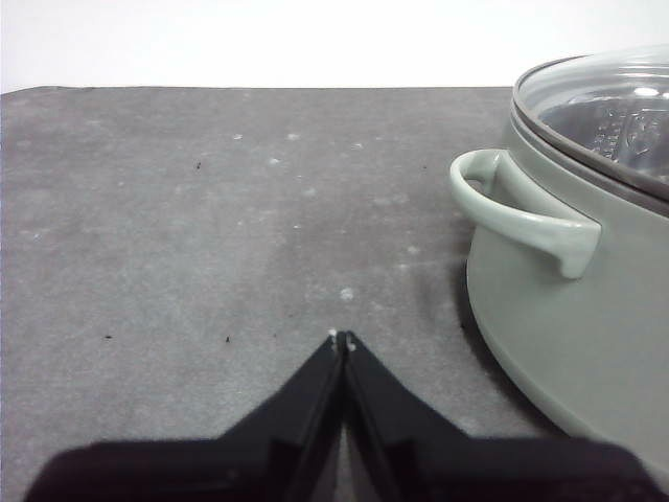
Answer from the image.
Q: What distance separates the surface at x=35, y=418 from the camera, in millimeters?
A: Its depth is about 245 millimeters.
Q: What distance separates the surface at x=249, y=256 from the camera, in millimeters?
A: Its depth is about 363 millimeters.
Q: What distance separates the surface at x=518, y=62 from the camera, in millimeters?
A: Its depth is about 734 millimeters.
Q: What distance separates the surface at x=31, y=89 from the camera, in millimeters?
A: Its depth is about 720 millimeters.
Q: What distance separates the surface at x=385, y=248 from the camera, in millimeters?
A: Its depth is about 374 millimeters.
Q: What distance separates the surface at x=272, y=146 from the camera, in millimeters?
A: Its depth is about 542 millimeters.
